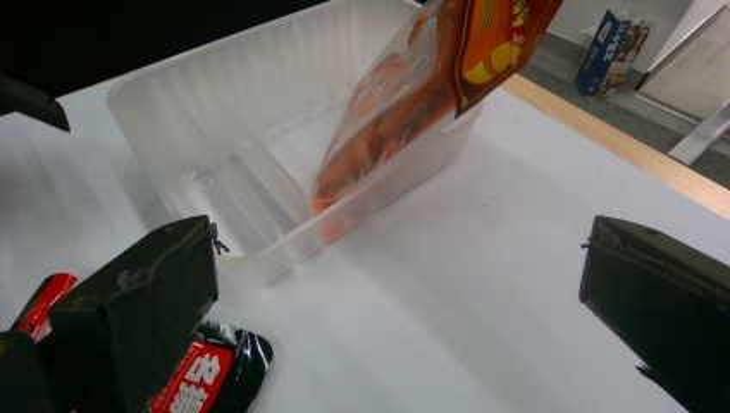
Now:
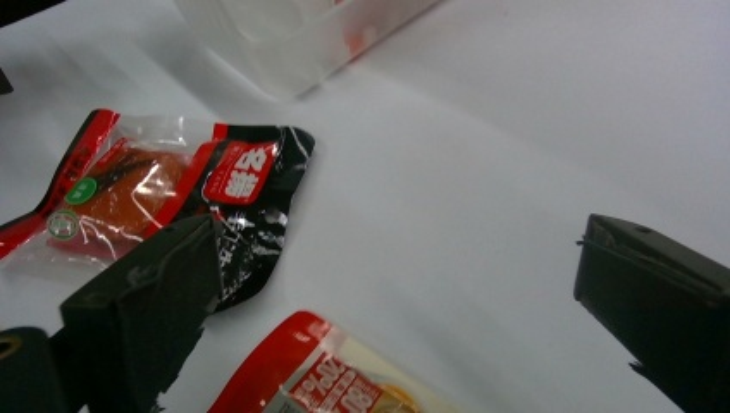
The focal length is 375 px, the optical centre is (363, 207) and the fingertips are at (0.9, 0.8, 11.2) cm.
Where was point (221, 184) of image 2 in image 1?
[167, 399]
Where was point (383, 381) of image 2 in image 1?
out of view
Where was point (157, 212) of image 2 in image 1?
out of view
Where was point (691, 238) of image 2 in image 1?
out of view
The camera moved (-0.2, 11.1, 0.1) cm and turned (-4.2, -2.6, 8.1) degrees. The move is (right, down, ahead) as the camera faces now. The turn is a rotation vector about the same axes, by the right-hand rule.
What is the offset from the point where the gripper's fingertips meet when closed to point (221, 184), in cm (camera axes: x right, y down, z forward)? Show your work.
In image 1: (167, 399)
Lens distortion: small
Without the rotation = (167, 399) rotated by (4.2, 2.6, -8.1) degrees = (220, 385)
Disparity in y = 385 - 184 = 201 px
Pixels from centre = 385 - 207 = 178 px
Depth = (focal length × move down - pixels from centre × move ahead) / disparity = (375 × 11.1 - 178 × 0.1) / 201 = (4162.5 - 17.8) / 201 = 4144.7 / 201 = 20.6 cm
Right of the camera = (x - centre x) × depth / focal length = (221 - 363) × 20.6 / 375 = -7.8 cm
Down from the camera = (y - centre y) × depth / focal length = (184 - 207) × 20.6 / 375 = -1.3 cm
From the fingertips = (right, down, depth) - fingertips = (-7.8, -1.3, 20.6) - (0.9, 0.8, 11.2) = (-8.7, -2.1, 9.4) cm
If I closed now, would that point be between the fingertips? no
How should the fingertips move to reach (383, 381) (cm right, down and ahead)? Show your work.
In image 1: out of view, so can't triangulate
Depth by eye ≈ 14.7 cm
Right of the camera = (x - centre x) × depth / focal length = (383 - 363) × 14.7 / 375 = 0.8 cm
Down from the camera = (y - centre y) × depth / focal length = (381 - 207) × 14.7 / 375 = 6.8 cm
From the fingertips = (right, down, depth) - fingertips = (0.8, 6.8, 14.7) - (0.9, 0.8, 11.2) = (-0.1, 6.0, 3.5) cm
If I closed now, would that point be between the fingertips? no
